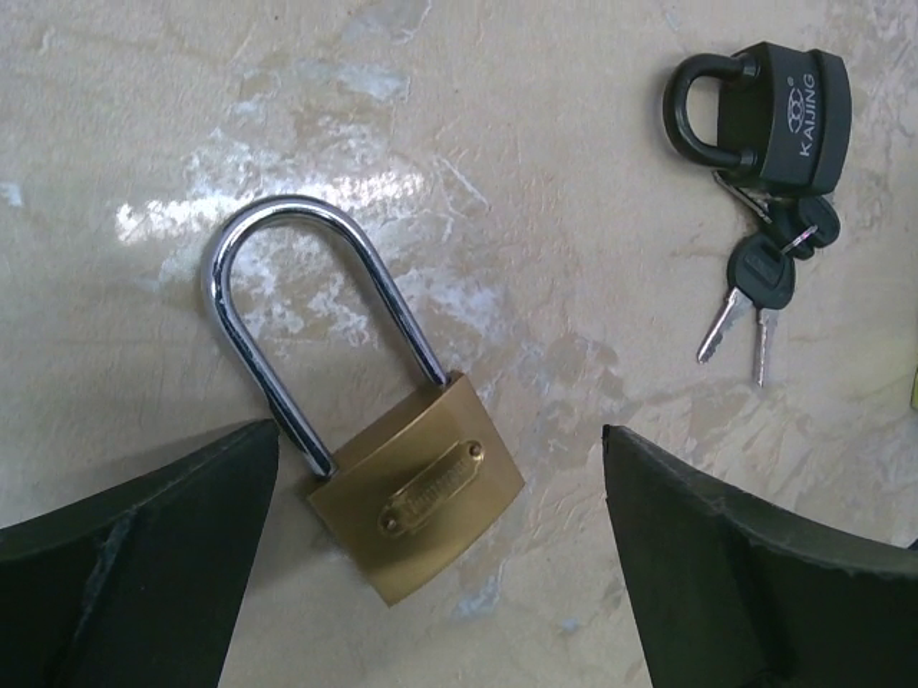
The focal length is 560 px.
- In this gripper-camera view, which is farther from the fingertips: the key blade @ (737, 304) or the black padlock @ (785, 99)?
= black padlock
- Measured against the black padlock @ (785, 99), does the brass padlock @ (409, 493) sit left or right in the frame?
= left
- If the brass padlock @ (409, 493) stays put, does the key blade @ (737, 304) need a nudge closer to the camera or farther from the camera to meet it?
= closer
